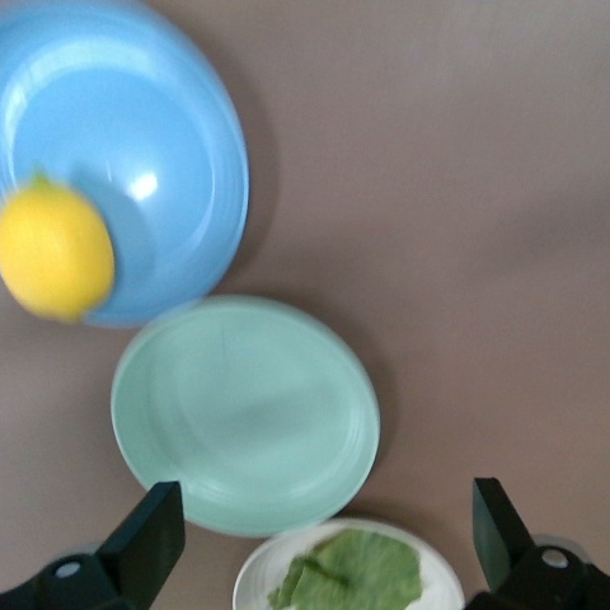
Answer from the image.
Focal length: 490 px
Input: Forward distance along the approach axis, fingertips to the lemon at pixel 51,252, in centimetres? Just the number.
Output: 13.7
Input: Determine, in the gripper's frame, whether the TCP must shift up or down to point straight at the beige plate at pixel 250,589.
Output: down
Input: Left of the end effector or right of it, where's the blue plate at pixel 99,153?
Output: left
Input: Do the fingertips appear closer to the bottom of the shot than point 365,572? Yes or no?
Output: No.
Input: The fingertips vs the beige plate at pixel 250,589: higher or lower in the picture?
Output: Higher.
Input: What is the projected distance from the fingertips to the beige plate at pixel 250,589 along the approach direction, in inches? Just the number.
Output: 9.1
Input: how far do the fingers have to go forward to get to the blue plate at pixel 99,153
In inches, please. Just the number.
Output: 6.5
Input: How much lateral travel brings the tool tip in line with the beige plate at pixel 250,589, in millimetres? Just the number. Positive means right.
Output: -82
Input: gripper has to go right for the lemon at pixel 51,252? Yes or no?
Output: No.
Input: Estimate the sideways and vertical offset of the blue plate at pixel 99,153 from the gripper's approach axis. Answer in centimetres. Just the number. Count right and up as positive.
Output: -15.5, 14.0
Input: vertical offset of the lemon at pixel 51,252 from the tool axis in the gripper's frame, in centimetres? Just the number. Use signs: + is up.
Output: 7.7
